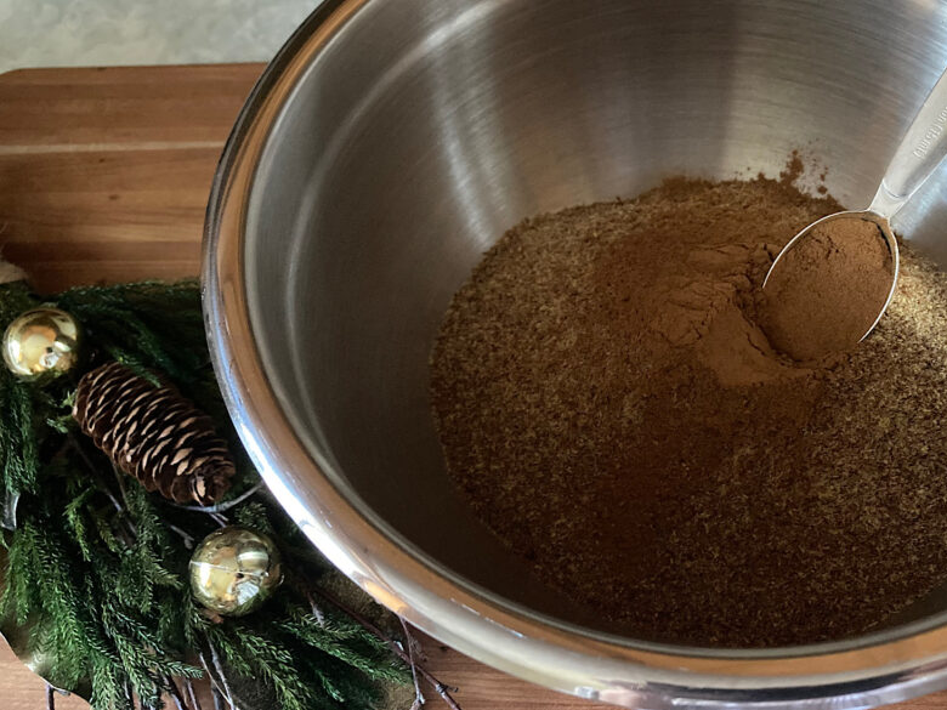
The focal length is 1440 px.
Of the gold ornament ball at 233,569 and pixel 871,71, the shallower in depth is the gold ornament ball at 233,569.
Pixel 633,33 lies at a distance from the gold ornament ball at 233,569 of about 25.6 cm.
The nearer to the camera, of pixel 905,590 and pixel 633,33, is pixel 905,590.
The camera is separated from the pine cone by 48.0 cm.
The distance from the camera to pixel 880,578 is 47.4 cm.
